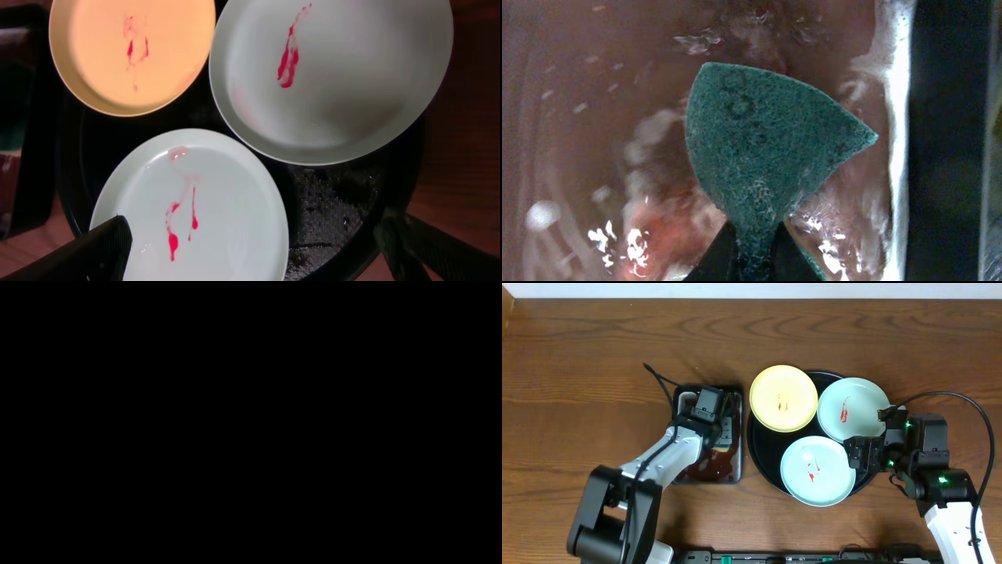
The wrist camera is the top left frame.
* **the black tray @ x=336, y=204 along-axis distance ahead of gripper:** 97 mm
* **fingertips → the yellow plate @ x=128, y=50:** 244 mm
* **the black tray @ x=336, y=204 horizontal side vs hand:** right
